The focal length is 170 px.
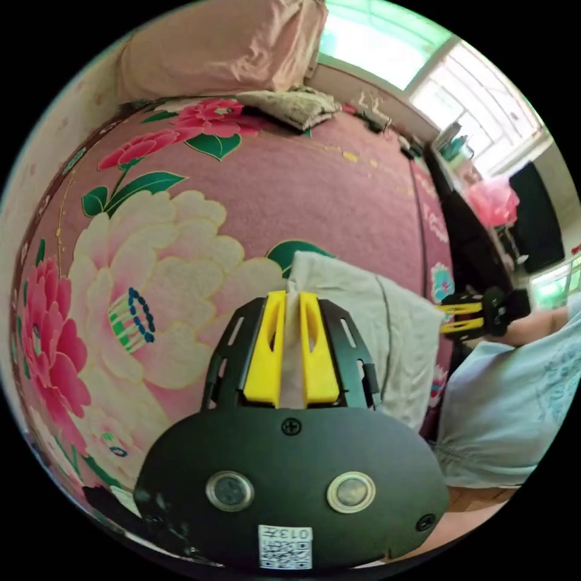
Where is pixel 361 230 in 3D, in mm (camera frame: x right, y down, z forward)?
(168, -160, 389)

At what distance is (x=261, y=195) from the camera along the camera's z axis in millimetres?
355

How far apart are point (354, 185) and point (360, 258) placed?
258 millimetres

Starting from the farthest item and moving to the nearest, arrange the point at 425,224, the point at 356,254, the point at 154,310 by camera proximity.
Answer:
the point at 425,224 → the point at 356,254 → the point at 154,310

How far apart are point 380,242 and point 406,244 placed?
0.111m

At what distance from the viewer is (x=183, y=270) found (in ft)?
0.920

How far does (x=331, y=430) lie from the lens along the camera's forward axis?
0.044m

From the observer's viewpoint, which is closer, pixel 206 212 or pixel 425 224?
pixel 206 212

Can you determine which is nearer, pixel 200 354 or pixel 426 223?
pixel 200 354

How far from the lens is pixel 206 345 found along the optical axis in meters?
0.262

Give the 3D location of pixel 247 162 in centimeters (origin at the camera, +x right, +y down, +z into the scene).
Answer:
(-12.7, -36.3, 37.4)

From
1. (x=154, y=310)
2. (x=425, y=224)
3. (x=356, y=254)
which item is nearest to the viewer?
(x=154, y=310)

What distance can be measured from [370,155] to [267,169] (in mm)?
471

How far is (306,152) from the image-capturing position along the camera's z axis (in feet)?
1.426

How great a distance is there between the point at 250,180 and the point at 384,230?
1.235 feet

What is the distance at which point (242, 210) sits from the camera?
335 mm

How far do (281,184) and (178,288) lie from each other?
336 millimetres

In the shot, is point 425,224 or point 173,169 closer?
point 173,169

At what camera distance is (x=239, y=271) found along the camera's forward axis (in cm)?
30.3

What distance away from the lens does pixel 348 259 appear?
358 millimetres

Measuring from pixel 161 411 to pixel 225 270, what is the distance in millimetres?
299

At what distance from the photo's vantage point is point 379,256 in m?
0.383

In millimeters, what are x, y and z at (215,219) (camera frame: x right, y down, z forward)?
(-165, -159, 317)
